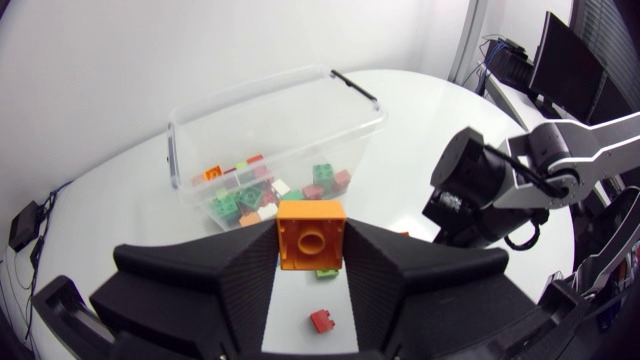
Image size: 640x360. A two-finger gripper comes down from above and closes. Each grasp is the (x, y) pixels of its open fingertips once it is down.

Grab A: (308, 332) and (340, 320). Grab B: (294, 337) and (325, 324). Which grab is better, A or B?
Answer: A

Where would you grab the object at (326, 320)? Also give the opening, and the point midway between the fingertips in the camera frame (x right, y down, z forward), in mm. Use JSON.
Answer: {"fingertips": [[306, 327], [337, 314]], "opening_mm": 47, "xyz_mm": [16, 217, 255]}

